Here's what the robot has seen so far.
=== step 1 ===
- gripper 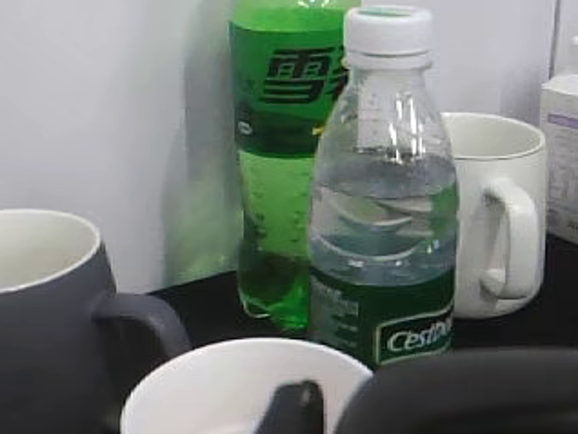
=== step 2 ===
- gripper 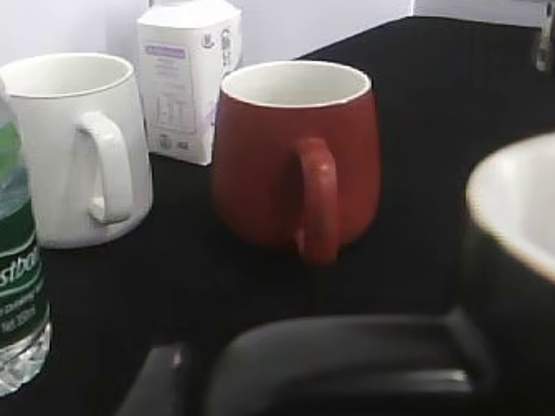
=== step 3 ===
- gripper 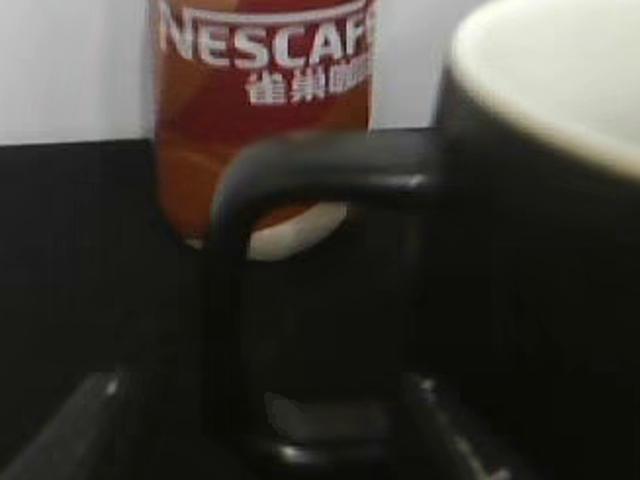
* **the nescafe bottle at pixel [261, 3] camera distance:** 21.1 cm
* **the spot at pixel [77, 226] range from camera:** 25.1 cm
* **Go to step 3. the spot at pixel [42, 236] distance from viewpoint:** 24.5 cm
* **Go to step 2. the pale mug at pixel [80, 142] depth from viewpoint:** 40.2 cm
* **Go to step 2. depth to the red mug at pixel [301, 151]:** 38.3 cm
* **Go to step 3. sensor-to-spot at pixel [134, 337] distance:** 21.0 cm
